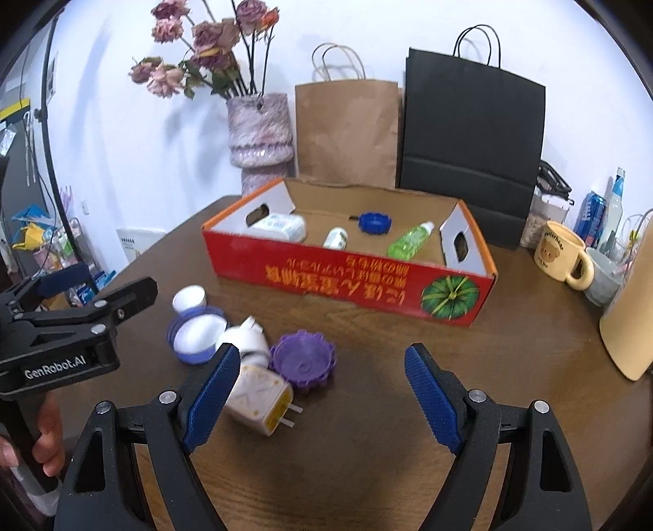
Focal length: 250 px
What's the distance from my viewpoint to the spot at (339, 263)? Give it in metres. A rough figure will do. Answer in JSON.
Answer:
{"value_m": 0.24}
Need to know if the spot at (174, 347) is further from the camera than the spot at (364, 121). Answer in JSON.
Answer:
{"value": false}
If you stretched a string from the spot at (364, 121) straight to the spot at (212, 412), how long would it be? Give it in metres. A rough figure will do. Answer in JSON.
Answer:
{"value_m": 0.46}
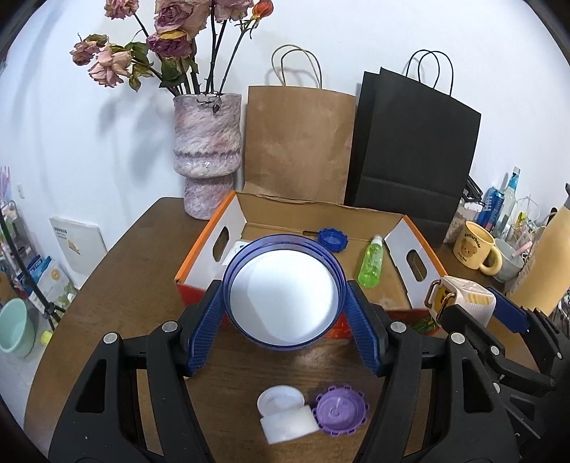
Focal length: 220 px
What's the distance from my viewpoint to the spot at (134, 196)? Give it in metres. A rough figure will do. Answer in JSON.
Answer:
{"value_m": 0.51}
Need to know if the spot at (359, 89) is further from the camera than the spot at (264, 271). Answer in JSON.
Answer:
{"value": true}
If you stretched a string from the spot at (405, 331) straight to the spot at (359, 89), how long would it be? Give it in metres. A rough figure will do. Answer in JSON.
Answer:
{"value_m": 0.45}
